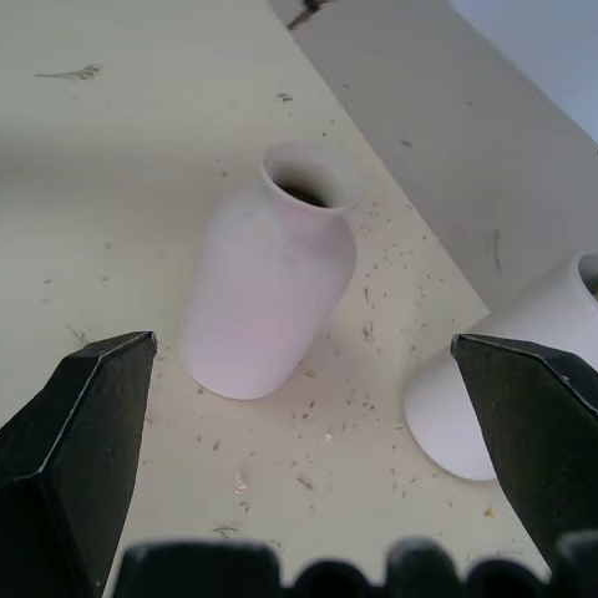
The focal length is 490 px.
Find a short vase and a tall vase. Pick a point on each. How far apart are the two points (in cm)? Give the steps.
Short vase: pixel (267, 274), depth ≈ 21.8 cm
Tall vase: pixel (547, 327), depth ≈ 23.0 cm
Offset in the image plane ≈ 13.4 cm
Depth offset = 23.0 - 21.8 = 1.2 cm
Straight-line distance = √(offset in the image plane² + depth offset²) = √(13.4² + 1.2²) = 13.5 cm
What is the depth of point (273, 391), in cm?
30.6
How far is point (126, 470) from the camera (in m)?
0.084
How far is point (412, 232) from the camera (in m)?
0.448
